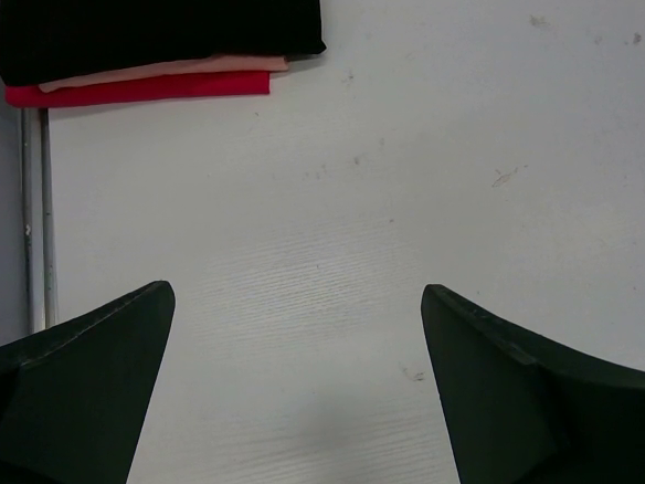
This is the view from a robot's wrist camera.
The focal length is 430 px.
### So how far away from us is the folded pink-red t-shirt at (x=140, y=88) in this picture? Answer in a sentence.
The folded pink-red t-shirt at (x=140, y=88) is at a depth of 0.389 meters.

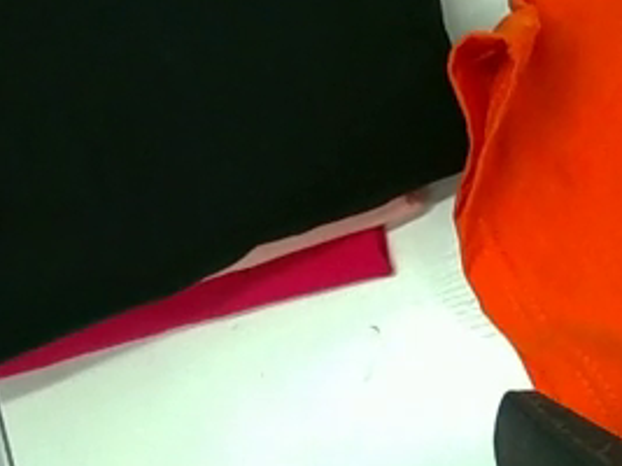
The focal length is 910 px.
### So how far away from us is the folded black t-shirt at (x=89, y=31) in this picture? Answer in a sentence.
The folded black t-shirt at (x=89, y=31) is at a depth of 0.343 meters.

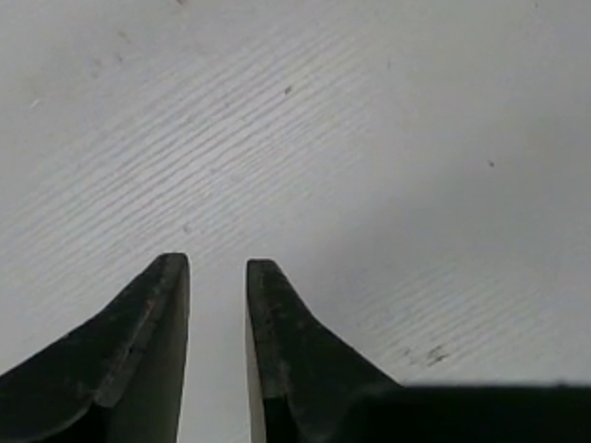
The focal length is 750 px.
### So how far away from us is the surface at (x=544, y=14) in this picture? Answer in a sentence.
The surface at (x=544, y=14) is at a depth of 0.322 meters.

